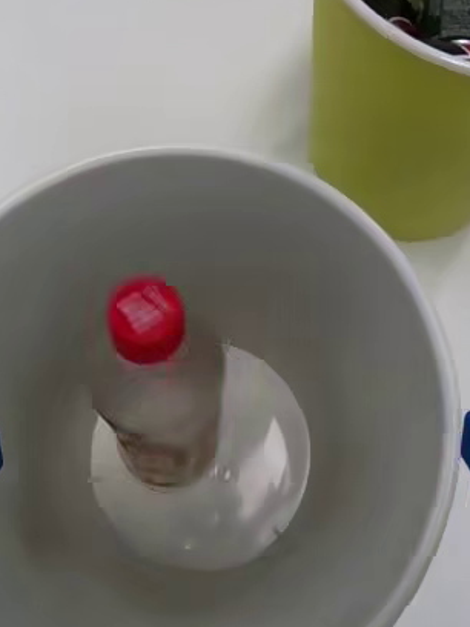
- Checking: how far is the gray bin at pixel (x=380, y=308) from my camera right now, in centimetres?
- 25.5 centimeters
- Which is farther away in this picture, the spot at pixel (x=243, y=320) or the spot at pixel (x=389, y=454)?
- the spot at pixel (x=243, y=320)
- Taking 20 centimeters as the threshold, is the green bin at pixel (x=395, y=155) beyond it from the camera? Return a boolean.
- true
- whats closer to the camera the spot at pixel (x=0, y=42) or the spot at pixel (x=332, y=65)
- the spot at pixel (x=332, y=65)
- Which object lies further away from the lens, the spot at pixel (x=39, y=103) or the spot at pixel (x=69, y=543)?
- the spot at pixel (x=39, y=103)
- I want to know how far the spot at pixel (x=243, y=320) is from the green bin at pixel (x=395, y=155). Measure in centimetres.
- 13.9 centimeters
- What's the depth to the spot at pixel (x=374, y=151), in centimetres?
- 36.8 centimeters
